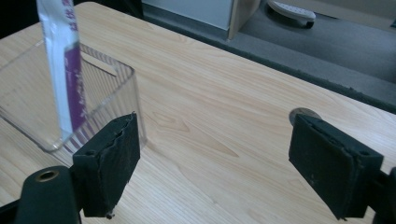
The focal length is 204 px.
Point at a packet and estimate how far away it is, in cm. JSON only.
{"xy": [63, 65], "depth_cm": 19.0}
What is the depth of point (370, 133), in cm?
28.3
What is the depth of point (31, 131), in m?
0.231
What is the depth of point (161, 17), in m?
1.613
